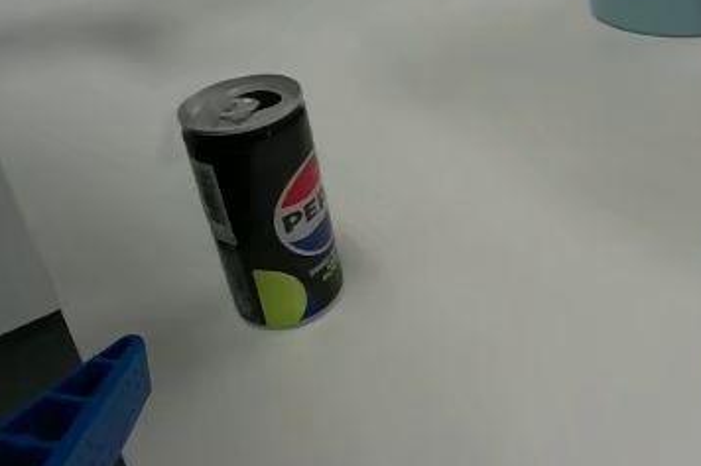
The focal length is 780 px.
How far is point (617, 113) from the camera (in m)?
0.492
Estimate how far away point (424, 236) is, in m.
0.398
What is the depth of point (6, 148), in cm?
54.4
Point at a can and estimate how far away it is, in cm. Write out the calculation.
Location: (266, 203)
Endpoints: (233, 78), (295, 326)
Apparent span = √((295 - 233)² + (326 - 78)²) = 256 px
Physical span ≈ 11.4 cm
Distance from the camera = focal length · physical span / apparent span = 780 · 11.4 / 256 = 34.7 cm
